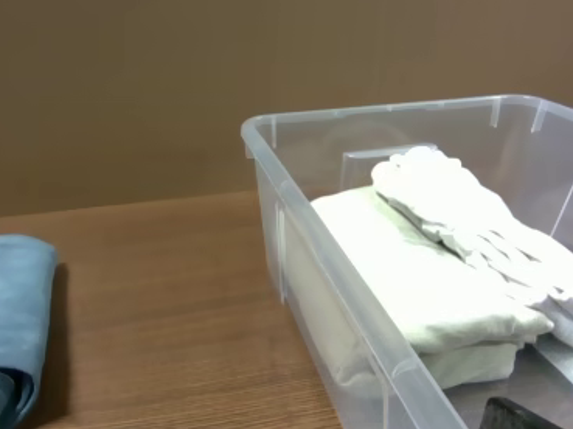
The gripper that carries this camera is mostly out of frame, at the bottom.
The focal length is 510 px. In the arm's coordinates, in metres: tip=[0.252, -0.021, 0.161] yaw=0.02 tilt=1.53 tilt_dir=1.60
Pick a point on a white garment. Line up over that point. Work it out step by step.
White garment: pixel (486, 227)
Where the gripper would land: below the picture
Offset right in the picture ≈ 0.160 m
Offset up in the picture ≈ 0.231 m
Picture right, in the arm's axes = (cos(yaw), sin(yaw)) = (cos(0.02), sin(0.02)) = (1.000, 0.020)
Picture up, in the arm's axes = (-sin(yaw), cos(yaw)) = (-0.020, 1.000)
Move = offset right × picture right + offset up × picture up = 0.160 × (1.000, 0.020) + 0.231 × (-0.020, 1.000) = (0.155, 0.234) m
New position = tip + move = (0.252, -0.021) + (0.155, 0.234) = (0.407, 0.213) m
Length of the move = √(0.155² + 0.234²) = 0.281 m
Already lined up (within 0.02 m)? 0.281 ≥ 0.02, so no
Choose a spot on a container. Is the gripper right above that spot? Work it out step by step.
Container: pixel (393, 118)
Where the gripper would land: below the picture
Offset right in the picture ≈ 0.133 m
Offset up in the picture ≈ 0.376 m
Picture right, in the arm's axes = (cos(yaw), sin(yaw)) = (cos(0.02), sin(0.02)) = (1.000, 0.020)
Picture up, in the arm's axes = (-sin(yaw), cos(yaw)) = (-0.020, 1.000)
Move = offset right × picture right + offset up × picture up = 0.133 × (1.000, 0.020) + 0.376 × (-0.020, 1.000) = (0.125, 0.379) m
New position = tip + move = (0.252, -0.021) + (0.125, 0.379) = (0.377, 0.358) m
Length of the move = √(0.125² + 0.379²) = 0.399 m
Lined up (within 0.02 m)? 0.399 ≥ 0.02, so no
